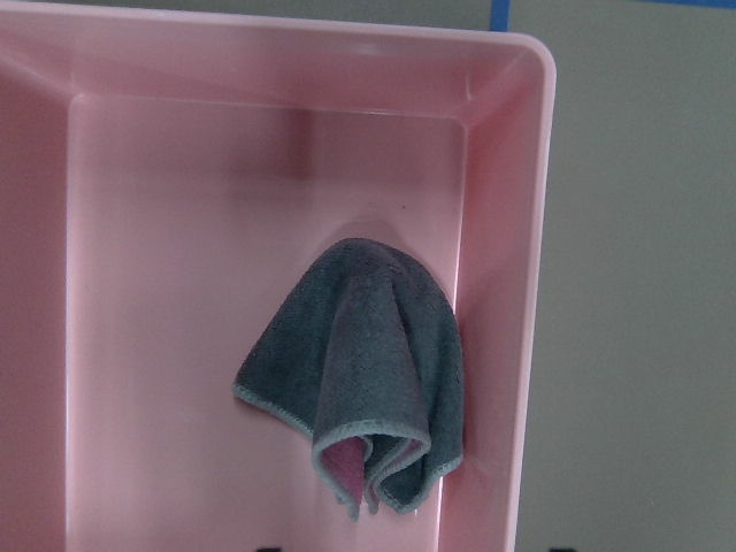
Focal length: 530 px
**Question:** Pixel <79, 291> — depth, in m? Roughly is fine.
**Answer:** Its depth is about 0.30 m.

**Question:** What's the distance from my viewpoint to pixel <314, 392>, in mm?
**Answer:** 304 mm or so.

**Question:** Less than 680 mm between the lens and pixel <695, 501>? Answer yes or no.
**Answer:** yes

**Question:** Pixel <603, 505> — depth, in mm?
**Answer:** Around 328 mm.

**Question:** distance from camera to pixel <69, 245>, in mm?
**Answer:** Pixel <69, 245> sits about 300 mm away.

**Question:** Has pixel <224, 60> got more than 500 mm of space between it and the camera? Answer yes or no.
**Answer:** no

